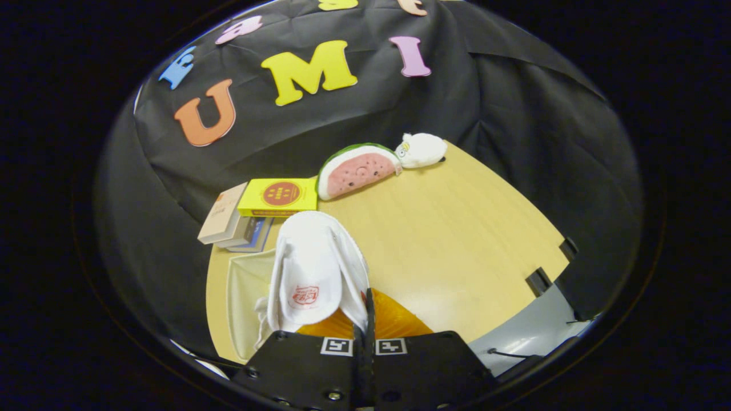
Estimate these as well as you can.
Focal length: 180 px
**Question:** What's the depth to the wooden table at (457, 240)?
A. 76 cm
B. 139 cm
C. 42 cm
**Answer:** C

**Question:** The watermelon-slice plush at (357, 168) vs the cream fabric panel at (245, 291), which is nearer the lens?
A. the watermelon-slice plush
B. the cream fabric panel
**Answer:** B

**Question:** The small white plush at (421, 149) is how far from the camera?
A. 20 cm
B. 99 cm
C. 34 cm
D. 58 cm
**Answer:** D

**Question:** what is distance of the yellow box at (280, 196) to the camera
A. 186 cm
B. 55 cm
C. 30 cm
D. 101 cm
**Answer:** B

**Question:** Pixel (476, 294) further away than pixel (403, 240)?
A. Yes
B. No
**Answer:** B

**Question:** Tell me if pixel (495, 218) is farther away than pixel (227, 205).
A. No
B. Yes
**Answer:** A

